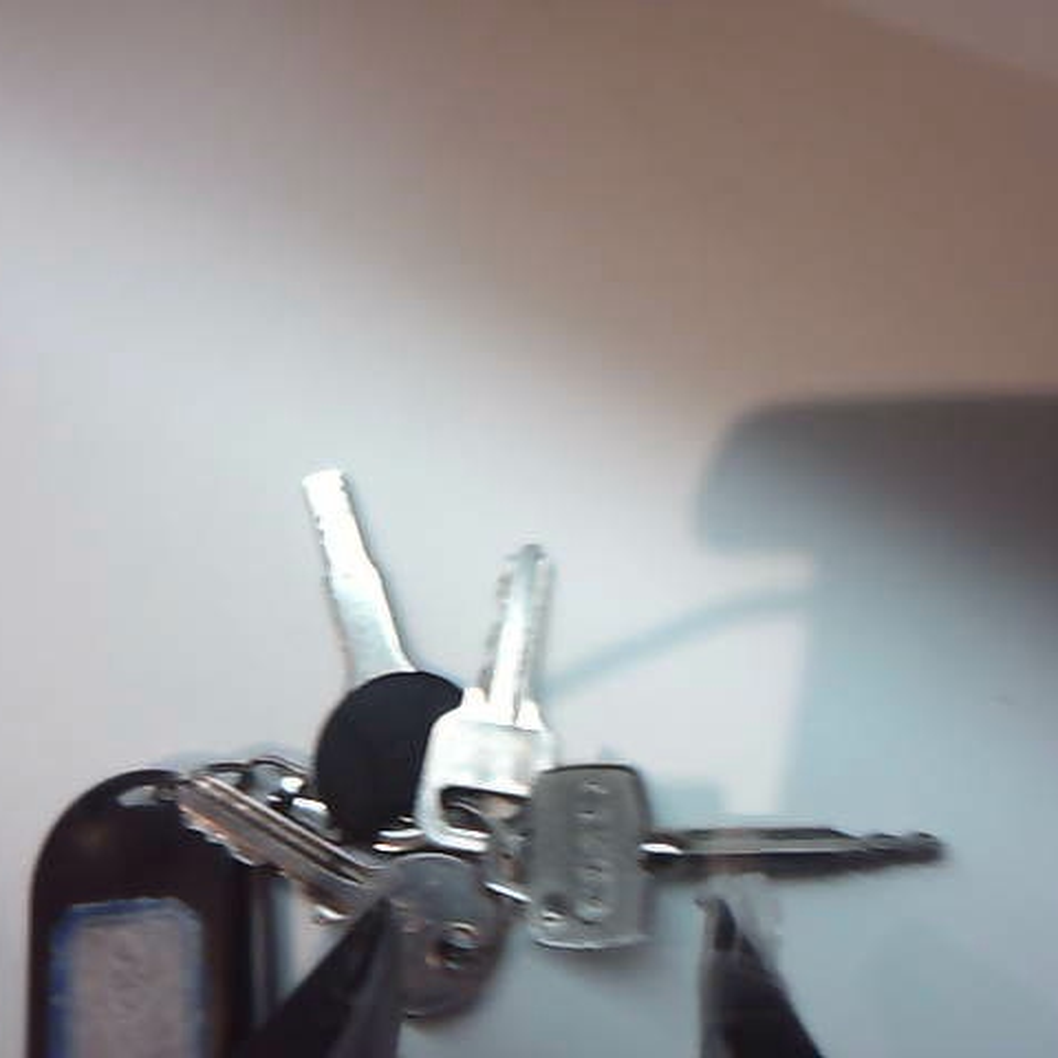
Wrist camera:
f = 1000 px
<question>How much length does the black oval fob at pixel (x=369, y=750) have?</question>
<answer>27 millimetres</answer>
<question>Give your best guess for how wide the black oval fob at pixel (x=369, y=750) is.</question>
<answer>17 millimetres</answer>
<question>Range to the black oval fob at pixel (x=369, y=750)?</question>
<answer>163 millimetres</answer>
